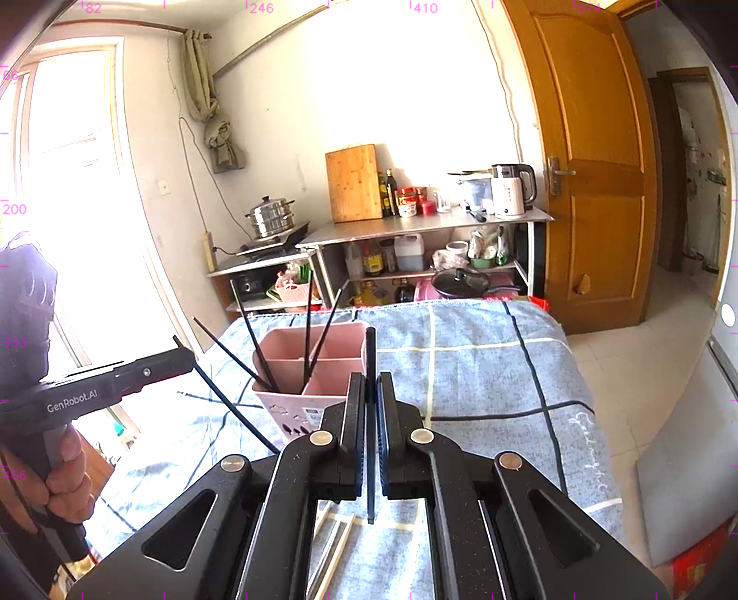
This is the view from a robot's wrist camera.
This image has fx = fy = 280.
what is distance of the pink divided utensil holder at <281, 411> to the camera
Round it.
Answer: about 13 inches
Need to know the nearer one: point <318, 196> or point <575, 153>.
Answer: point <575, 153>
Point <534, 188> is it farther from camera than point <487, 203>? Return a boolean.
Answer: false
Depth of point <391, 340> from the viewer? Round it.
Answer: about 21 inches
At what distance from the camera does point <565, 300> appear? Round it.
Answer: about 49 inches
